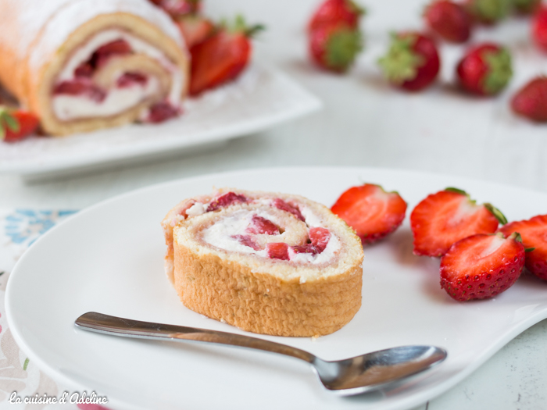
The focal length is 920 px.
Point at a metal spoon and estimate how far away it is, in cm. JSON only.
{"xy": [325, 371], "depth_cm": 31.4}
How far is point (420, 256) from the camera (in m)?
0.388
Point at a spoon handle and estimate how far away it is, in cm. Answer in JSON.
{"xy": [180, 335], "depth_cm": 32.8}
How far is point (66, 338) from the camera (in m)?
0.331
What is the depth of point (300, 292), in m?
0.334
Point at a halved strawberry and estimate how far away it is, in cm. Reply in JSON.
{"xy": [450, 221], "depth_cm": 38.6}
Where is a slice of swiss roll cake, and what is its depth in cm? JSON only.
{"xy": [265, 262], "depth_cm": 33.8}
